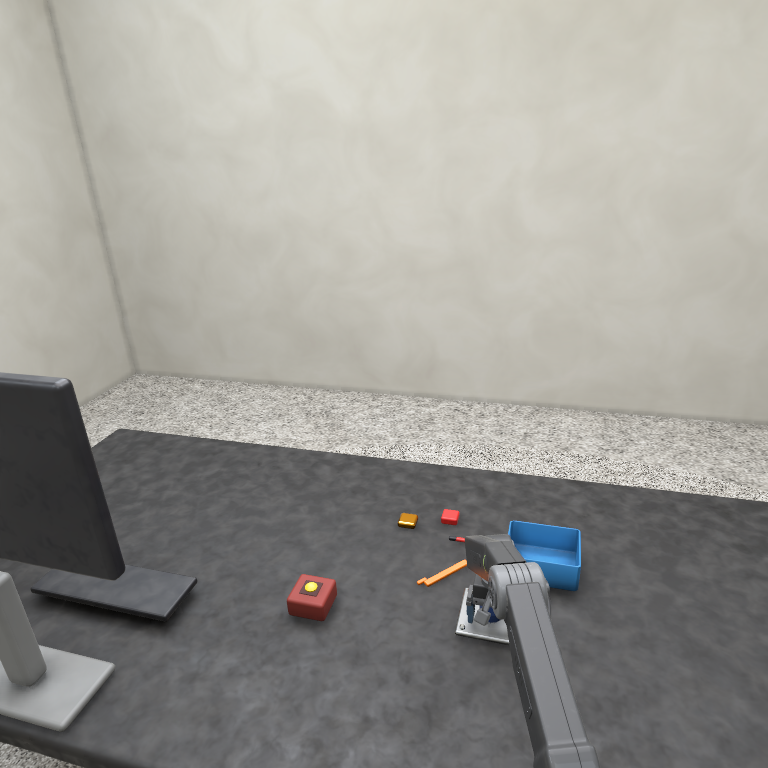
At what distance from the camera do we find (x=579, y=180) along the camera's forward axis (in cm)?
330.6

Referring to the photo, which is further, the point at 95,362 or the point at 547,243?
the point at 95,362

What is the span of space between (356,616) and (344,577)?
13.0 cm

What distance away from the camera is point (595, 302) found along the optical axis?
3.552 meters

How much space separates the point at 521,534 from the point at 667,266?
2.489m

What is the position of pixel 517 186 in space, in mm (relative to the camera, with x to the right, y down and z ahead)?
(775, -1146, 3410)

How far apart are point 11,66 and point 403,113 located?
2.390 metres

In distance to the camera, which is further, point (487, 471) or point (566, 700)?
point (487, 471)

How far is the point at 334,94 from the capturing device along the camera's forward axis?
3488 millimetres

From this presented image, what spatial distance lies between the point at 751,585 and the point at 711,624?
18.1 centimetres

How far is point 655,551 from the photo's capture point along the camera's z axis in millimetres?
1470

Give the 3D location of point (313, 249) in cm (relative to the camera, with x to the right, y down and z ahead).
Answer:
(-47.1, -89.9, 392.7)

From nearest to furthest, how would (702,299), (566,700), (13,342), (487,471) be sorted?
(566,700) → (487,471) → (702,299) → (13,342)

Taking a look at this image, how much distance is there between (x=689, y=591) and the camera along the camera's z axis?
1.344m

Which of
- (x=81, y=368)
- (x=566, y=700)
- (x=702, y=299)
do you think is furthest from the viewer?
(x=81, y=368)

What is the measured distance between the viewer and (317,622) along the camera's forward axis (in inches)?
51.65

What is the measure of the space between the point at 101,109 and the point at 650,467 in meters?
4.132

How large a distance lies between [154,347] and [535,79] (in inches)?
130.16

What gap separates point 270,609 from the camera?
1.354 m

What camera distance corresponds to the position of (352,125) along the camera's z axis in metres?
3.531

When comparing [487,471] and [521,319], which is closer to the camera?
[487,471]

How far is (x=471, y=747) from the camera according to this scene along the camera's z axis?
1.036m

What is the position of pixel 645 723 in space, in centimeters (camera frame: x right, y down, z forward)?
(47.2, 61.3, 106.1)
